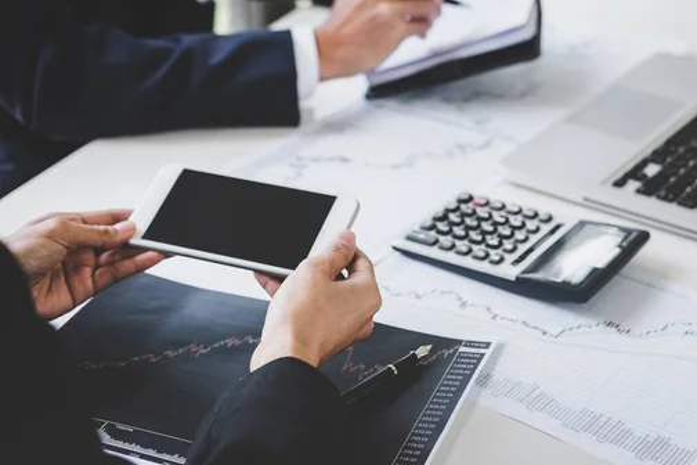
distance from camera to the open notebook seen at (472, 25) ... 5 ft
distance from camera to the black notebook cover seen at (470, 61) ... 5 ft
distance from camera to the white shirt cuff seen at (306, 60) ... 5 ft
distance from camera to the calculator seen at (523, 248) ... 4 ft
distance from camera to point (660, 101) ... 5 ft
